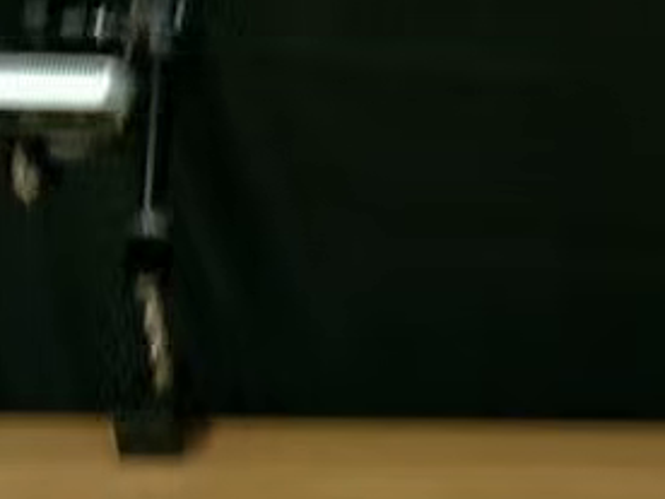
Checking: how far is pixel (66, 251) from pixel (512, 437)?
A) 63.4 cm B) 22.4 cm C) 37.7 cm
C
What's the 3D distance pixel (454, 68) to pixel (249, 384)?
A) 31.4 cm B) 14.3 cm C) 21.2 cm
A
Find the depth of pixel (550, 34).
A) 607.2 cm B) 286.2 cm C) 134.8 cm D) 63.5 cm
D
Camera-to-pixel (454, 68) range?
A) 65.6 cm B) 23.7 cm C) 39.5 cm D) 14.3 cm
A
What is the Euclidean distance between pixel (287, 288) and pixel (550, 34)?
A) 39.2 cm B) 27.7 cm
B
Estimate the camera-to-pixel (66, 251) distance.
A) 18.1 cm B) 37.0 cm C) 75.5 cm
C
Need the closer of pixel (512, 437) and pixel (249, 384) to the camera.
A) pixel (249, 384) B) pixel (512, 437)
B
